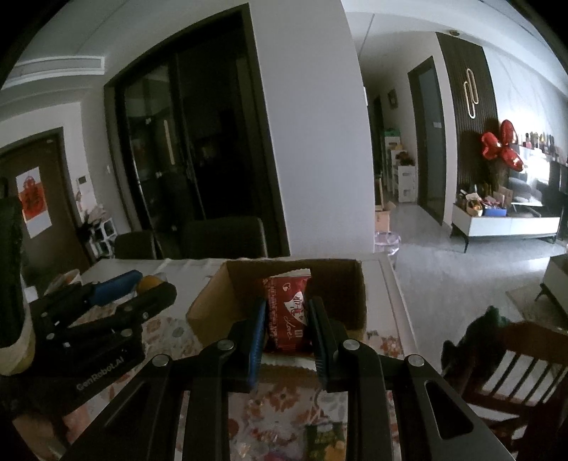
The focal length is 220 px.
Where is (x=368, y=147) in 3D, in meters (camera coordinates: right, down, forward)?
(0.479, -0.575, 1.151)

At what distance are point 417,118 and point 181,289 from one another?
11.362 feet

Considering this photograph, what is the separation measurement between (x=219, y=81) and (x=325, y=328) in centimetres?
173.6

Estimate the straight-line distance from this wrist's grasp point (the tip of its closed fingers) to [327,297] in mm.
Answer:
252

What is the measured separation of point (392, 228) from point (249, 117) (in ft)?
6.441

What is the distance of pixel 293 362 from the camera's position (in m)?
0.100

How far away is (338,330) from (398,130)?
421.0 cm

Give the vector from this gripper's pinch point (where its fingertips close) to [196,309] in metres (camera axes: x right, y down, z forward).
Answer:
(-0.132, 0.057, 0.157)

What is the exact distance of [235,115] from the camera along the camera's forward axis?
132.4 cm

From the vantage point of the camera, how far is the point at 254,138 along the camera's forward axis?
134.2 centimetres

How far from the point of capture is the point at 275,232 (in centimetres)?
157.5

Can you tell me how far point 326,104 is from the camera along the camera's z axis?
3.515ft

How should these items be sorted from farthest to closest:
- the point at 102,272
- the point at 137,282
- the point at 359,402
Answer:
the point at 102,272 → the point at 137,282 → the point at 359,402

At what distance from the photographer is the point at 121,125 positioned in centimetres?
136.9

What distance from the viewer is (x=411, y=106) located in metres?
2.420

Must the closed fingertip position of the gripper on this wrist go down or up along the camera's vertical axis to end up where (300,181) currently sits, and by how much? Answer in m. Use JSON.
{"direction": "up", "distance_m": 0.429}

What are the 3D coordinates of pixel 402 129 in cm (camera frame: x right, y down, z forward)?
(198.3, -197.6, 302.6)

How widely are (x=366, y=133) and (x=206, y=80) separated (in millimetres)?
1210

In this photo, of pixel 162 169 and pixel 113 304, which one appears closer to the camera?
pixel 113 304

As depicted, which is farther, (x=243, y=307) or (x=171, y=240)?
(x=171, y=240)

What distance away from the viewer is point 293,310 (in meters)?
0.111

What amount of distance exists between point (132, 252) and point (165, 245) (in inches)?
44.99

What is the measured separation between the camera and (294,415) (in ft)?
0.820

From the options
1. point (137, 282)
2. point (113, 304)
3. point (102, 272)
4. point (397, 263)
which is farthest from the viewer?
point (397, 263)

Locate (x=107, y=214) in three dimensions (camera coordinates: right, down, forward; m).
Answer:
(-1.874, -0.310, 1.697)

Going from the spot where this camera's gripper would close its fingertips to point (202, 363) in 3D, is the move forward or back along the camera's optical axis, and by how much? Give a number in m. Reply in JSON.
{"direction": "back", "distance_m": 0.065}

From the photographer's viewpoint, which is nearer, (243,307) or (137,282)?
(137,282)
